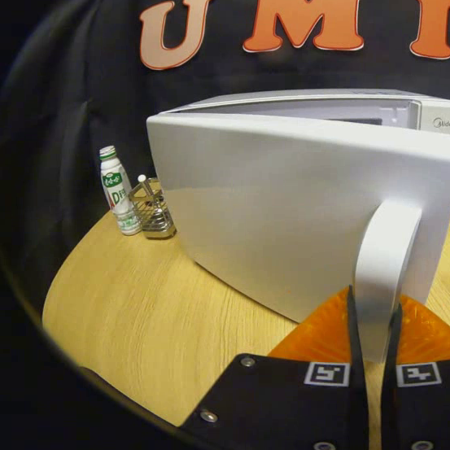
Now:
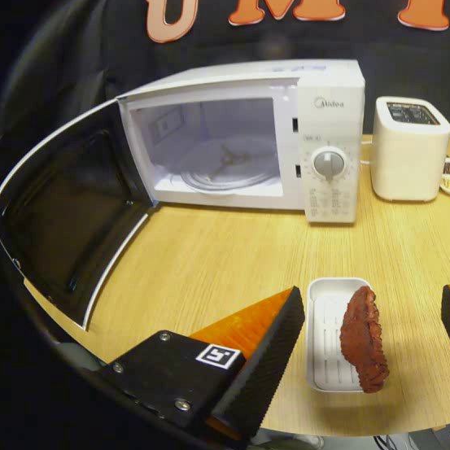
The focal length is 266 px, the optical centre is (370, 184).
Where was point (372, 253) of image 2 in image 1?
out of view
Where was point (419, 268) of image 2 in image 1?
out of view
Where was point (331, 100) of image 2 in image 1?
[446, 120]
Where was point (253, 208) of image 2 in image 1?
hidden
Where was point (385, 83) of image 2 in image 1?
hidden
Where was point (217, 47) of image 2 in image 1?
[223, 77]
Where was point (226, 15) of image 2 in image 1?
[239, 40]
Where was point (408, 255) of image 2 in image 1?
out of view
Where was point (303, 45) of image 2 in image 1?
[318, 77]
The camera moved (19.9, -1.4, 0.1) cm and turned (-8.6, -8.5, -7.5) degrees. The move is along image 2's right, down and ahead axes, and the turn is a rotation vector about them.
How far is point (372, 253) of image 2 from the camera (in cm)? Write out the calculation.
Match in image 1: out of view, so can't triangulate
Estimated depth ≈ 36.1 cm
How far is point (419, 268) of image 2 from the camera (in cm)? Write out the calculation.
Match in image 1: out of view, so can't triangulate
Estimated depth ≈ 34.0 cm
